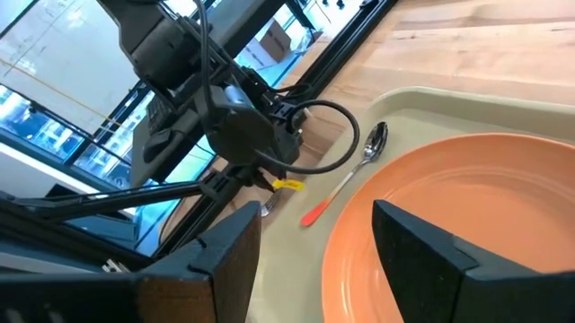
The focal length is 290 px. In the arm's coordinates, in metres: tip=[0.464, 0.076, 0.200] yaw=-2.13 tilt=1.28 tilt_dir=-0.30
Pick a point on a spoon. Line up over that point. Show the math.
Spoon: at (371, 147)
Spot straight below the gripper: below the picture
Offset right in the picture ≈ -0.034 m
Offset up in the picture ≈ 0.232 m
Picture right, in the arm's axes = (cos(yaw), sin(yaw)) = (cos(-2.13), sin(-2.13)) = (-0.531, -0.848)
Picture up, in the arm's axes = (-sin(yaw), cos(yaw)) = (0.848, -0.531)
Move = offset right · picture right + offset up · picture up = -0.034 · (-0.531, -0.848) + 0.232 · (0.848, -0.531) = (0.215, -0.094) m
Goal = tip + move = (0.464, 0.076) + (0.215, -0.094) = (0.679, -0.018) m
Distance to move = √(0.215² + (-0.094)²) = 0.235 m
Lined up already (within 0.02 m)? 0.235 ≥ 0.02, so no
